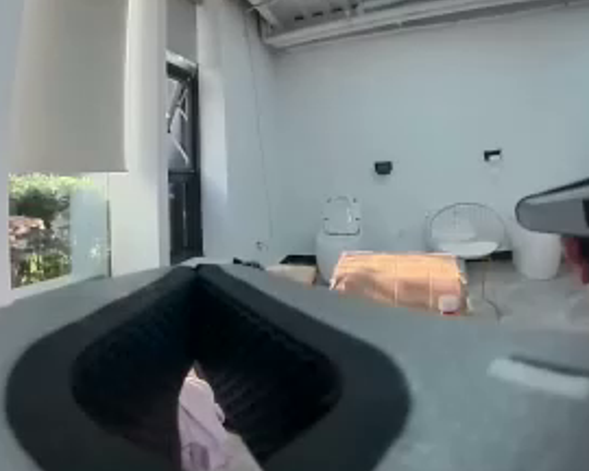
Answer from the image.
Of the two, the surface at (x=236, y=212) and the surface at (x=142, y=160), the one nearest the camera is the surface at (x=142, y=160).
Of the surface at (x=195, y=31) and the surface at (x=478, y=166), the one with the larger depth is the surface at (x=478, y=166).
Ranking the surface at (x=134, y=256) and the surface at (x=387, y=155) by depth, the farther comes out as the surface at (x=387, y=155).
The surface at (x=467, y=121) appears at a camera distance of 336 cm.
